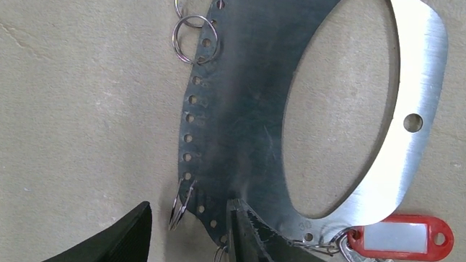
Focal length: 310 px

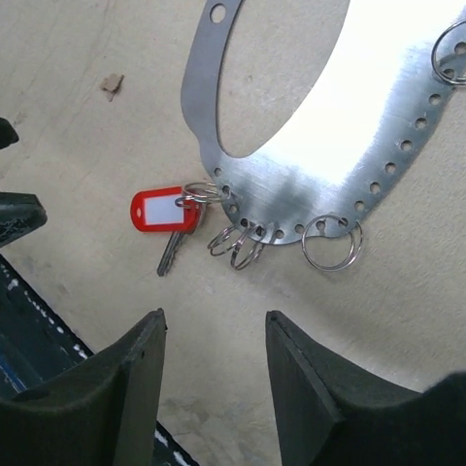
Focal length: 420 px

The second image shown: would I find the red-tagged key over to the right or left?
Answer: left
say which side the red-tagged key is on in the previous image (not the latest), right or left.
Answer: right
